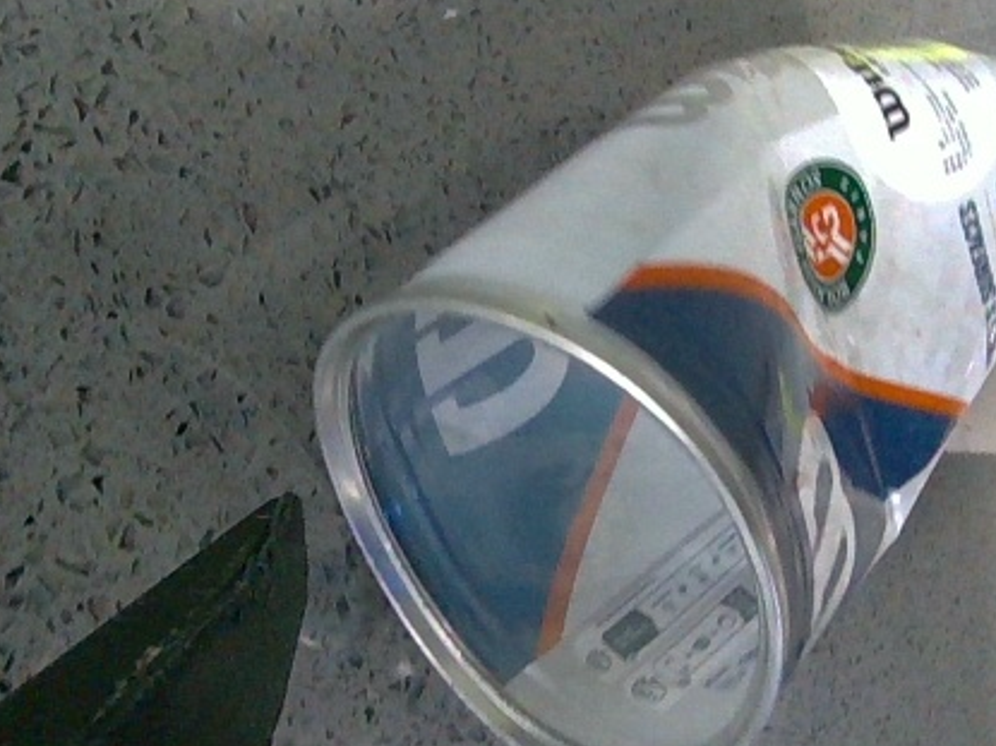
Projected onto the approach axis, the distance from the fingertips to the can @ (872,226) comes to 0.07m.
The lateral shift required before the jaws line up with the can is 0.04m right.
